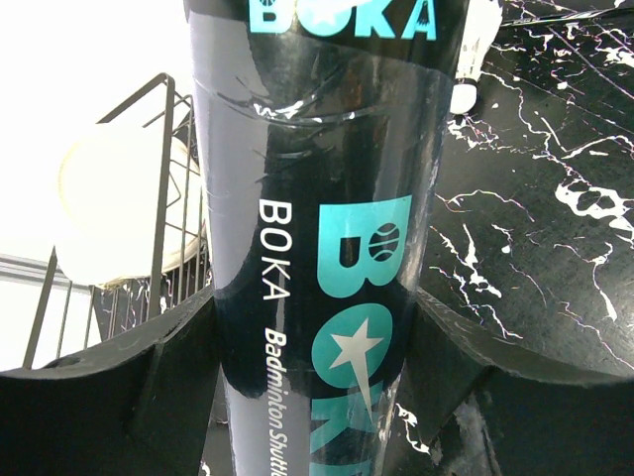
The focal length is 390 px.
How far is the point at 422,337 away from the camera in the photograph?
4.42 inches

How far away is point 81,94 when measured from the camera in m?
0.520

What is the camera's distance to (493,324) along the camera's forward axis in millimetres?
281

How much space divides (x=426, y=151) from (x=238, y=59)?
0.147 feet

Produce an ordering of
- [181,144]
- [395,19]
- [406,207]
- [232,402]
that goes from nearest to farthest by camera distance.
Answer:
[395,19], [406,207], [232,402], [181,144]

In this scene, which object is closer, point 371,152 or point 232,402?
point 371,152

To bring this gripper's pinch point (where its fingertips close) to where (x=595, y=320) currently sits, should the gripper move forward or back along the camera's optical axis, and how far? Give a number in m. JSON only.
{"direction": "forward", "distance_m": 0.098}

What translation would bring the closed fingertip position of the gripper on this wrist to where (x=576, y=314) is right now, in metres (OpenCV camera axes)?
(0.173, 0.029, 0.105)

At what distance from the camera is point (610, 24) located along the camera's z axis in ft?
0.950

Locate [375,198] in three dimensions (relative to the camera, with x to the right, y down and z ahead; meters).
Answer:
(0.013, -0.009, 0.084)

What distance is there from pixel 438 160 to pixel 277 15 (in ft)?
0.166

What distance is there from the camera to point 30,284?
0.605 m

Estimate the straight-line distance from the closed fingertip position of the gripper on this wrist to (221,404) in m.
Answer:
0.321

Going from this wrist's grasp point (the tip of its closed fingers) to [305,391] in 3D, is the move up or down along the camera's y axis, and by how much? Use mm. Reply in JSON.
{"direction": "down", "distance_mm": 23}

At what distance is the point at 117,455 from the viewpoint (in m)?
0.067

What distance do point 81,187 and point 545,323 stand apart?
43.3 cm

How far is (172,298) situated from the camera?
1.662 feet

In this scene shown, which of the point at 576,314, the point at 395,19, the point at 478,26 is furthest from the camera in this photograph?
the point at 478,26

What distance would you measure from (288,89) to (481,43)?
11.95 inches

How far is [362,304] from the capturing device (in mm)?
97

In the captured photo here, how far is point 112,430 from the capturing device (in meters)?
0.062

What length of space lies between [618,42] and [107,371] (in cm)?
37.8

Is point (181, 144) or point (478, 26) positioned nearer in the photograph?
point (478, 26)

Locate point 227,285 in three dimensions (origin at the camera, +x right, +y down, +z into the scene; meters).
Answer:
(-0.024, 0.012, 0.103)

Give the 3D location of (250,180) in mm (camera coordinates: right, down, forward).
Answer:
(-15, -13, 84)

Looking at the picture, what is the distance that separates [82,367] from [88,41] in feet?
1.845

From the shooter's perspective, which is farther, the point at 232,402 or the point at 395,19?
the point at 232,402
